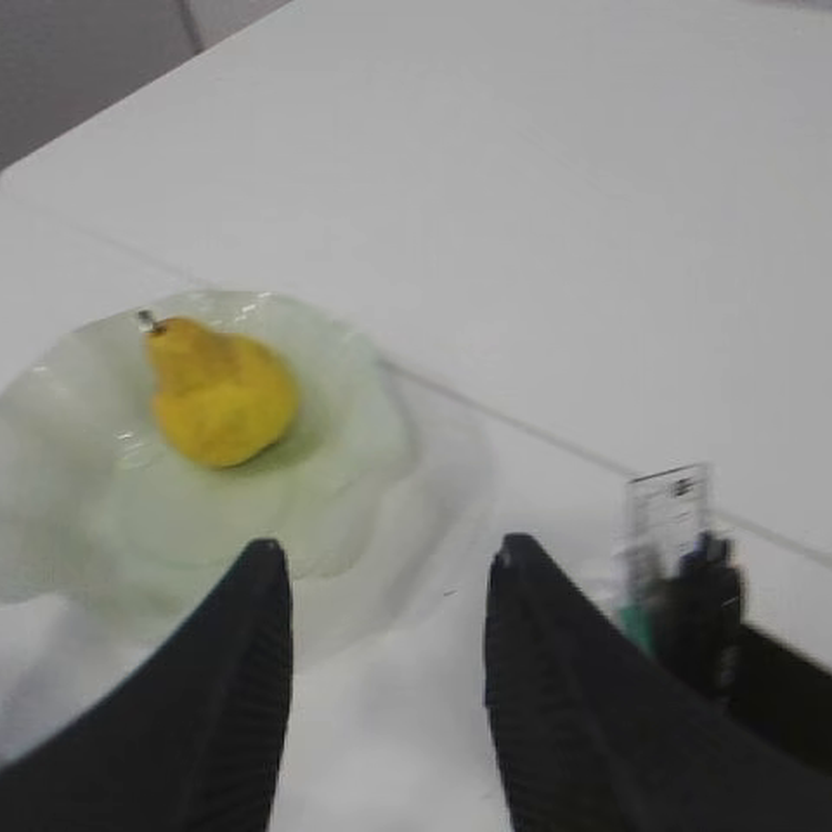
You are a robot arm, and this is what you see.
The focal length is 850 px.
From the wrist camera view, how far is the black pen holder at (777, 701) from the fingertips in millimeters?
170 mm
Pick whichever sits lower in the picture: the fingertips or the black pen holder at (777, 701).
the black pen holder at (777, 701)
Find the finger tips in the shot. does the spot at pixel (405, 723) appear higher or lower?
lower
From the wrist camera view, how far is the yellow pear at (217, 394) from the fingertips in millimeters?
314 mm
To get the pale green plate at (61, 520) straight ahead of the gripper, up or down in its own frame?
down
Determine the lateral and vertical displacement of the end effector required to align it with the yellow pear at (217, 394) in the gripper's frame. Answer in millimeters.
left by 77 mm, down by 107 mm
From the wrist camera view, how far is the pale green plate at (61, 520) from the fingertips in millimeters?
361 mm
